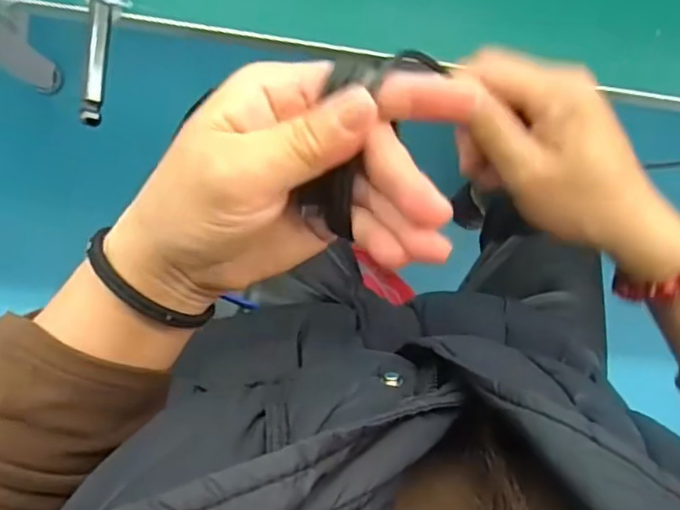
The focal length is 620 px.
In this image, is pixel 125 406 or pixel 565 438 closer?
pixel 565 438

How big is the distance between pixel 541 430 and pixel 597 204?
0.12 m

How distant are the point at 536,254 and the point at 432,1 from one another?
24.7 cm

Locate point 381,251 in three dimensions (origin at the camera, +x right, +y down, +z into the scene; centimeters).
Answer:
(1.7, -0.1, 23.7)

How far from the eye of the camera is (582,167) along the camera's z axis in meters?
0.26

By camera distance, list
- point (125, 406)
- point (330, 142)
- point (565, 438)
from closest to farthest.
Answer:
point (565, 438)
point (330, 142)
point (125, 406)

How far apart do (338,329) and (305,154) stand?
22.1 cm

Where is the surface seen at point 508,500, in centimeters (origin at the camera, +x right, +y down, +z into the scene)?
(5.6, 8.2, 19.3)

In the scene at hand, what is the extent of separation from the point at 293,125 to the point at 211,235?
50 mm

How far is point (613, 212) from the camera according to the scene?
0.27m

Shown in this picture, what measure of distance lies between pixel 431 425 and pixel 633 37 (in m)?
0.44

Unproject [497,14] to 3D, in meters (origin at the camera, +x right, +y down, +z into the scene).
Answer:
(0.144, -0.213, 0.548)

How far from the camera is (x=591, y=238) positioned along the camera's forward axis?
0.908 feet

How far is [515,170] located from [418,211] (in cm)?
7.8

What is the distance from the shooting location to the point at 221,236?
0.778ft

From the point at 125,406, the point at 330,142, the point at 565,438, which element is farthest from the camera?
the point at 125,406

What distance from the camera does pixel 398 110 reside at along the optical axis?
0.23m

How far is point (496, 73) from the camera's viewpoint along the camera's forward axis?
0.27m

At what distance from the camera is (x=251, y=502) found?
0.14 metres

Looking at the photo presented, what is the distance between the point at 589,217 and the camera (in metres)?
0.27

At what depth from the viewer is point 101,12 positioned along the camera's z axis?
0.36 metres

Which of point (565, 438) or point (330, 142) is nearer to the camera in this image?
point (565, 438)
